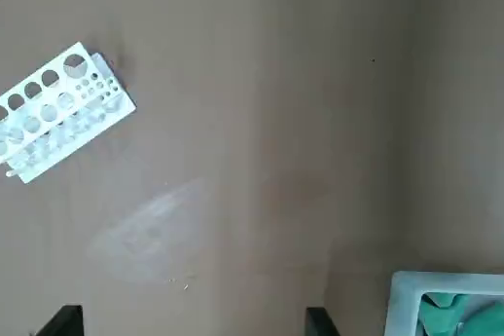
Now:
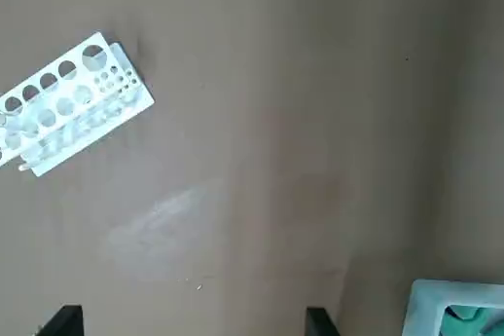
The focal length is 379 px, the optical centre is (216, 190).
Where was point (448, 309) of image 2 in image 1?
[424, 296]
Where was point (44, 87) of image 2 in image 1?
[29, 95]
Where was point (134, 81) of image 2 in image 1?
[116, 88]
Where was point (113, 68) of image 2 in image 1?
[93, 75]
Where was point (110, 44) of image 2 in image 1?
[91, 54]
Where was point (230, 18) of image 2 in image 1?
[205, 27]
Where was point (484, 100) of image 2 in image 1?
[449, 96]
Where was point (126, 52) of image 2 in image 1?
[108, 61]
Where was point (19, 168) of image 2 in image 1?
[7, 174]
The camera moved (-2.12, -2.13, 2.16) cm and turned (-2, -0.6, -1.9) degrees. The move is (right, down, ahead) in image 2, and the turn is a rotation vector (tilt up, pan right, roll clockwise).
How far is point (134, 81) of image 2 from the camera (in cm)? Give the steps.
In image 1: (116, 88)
Lens distortion: small
Corrected for the turn = (116, 88) rotated by (2, 0.6, 1.9) degrees = (123, 71)
Disparity in x = 123 - 134 = -11 px
Pixels from centre = 123 - 216 = -93 px
Depth = (focal length · move right - pixels from centre · move ahead) / disparity = (379 · (-2.12) - (-93) · 2.16) / (-11) = (-803.48 - (-200.88)) / (-11) = -602.6 / (-11) = 54.8 cm
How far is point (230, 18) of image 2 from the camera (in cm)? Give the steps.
In image 1: (205, 27)
Lens distortion: small
Corrected for the turn = (205, 27) rotated by (2, 0.6, 1.9) degrees = (215, 11)
Disparity in x = 215 - 230 = -15 px
Pixels from centre = 215 - 216 = -1 px
Depth = (focal length · move right - pixels from centre · move ahead) / disparity = (379 · (-2.12) - (-1) · 2.16) / (-15) = (-803.48 - (-2.16)) / (-15) = -801.32 / (-15) = 53.4 cm
